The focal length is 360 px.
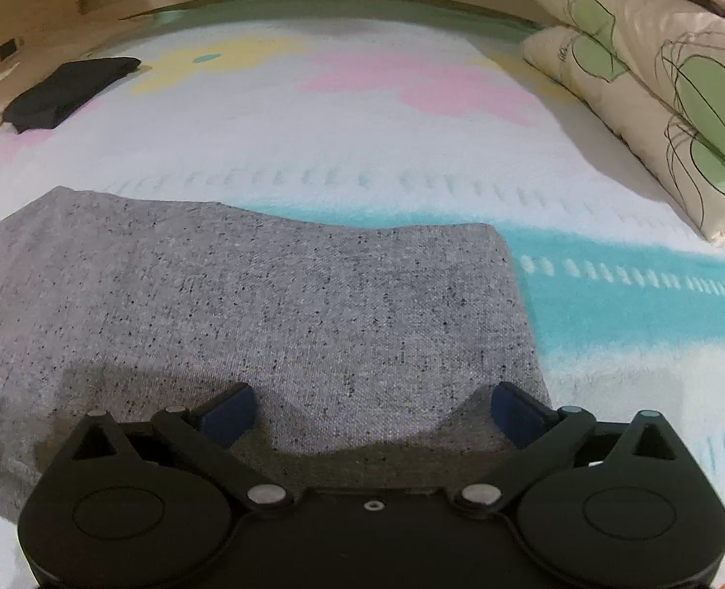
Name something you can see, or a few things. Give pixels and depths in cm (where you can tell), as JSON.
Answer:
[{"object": "bed", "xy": [352, 145], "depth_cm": 26.5}, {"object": "dark folded garment", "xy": [64, 93]}]

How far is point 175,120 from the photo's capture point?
0.299m

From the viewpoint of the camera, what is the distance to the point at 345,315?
150 mm

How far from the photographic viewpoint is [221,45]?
489mm

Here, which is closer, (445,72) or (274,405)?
(274,405)

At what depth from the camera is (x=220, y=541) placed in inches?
1.69

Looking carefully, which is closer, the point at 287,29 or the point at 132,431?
the point at 132,431

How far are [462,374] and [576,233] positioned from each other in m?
0.155

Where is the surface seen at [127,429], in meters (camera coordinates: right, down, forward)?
(-0.061, 0.034, 0.075)

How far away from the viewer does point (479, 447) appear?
113 millimetres

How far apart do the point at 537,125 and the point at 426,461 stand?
36.4 centimetres

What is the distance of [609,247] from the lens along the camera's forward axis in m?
0.212

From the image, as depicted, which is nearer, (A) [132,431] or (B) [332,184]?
(A) [132,431]

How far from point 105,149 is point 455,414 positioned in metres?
0.374

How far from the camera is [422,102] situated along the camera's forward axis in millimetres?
333

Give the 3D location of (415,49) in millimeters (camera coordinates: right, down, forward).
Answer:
(81, -394, 484)

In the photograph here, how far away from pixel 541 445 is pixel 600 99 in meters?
0.478

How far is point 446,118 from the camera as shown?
0.311 meters
